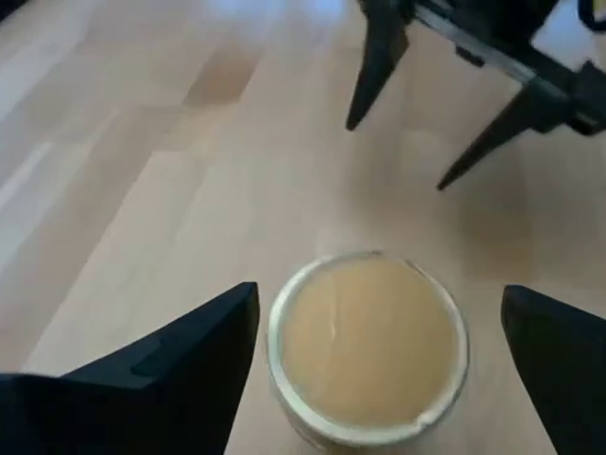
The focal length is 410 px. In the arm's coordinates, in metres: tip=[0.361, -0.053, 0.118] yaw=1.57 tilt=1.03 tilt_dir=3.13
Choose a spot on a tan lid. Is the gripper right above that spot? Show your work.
Tan lid: pixel (368, 348)
Where the gripper would land: (366, 327)
Gap right in the image: about 0.000 m
Gap up in the image: about -0.006 m
Image right, in the arm's axes = (cos(yaw), sin(yaw)) = (cos(1.57), sin(1.57)) = (0.001, 1.000)
Image up, in the arm's axes = (-sin(yaw), cos(yaw)) = (-1.000, 0.001)
Move = gap right * image right + gap up * image up = 0.000 * (0.001, 1.000) + (-0.006) * (-1.000, 0.001) = (0.006, 0.000) m
Goal = tip + move = (0.361, -0.053) + (0.006, 0.000) = (0.367, -0.053) m
Distance to move = sqrt(0.006^2 + 0.000^2) = 0.006 m
Lined up (within 0.02 m)? 0.006 < 0.02, so yes
